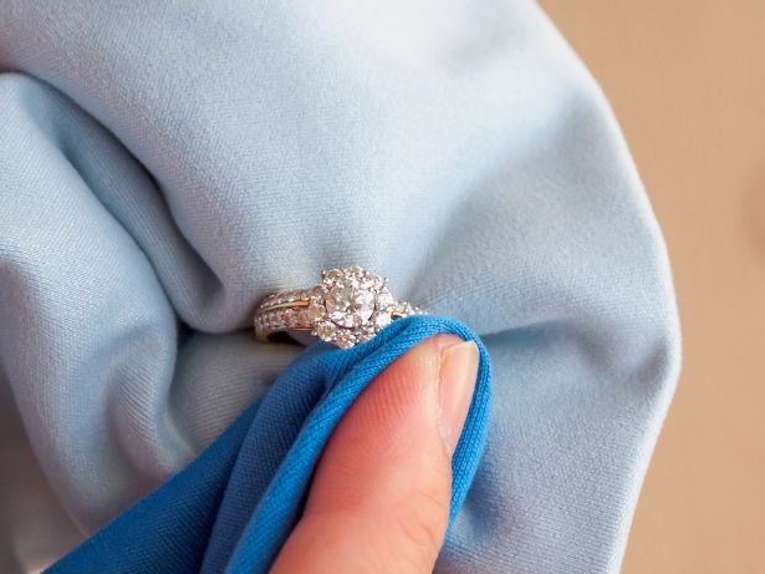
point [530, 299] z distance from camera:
19.2 cm
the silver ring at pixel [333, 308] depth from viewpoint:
18.3 cm
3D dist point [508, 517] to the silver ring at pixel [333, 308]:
3.1 cm
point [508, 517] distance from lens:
19.0 cm
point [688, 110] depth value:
28.1 cm
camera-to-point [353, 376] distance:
17.8 cm
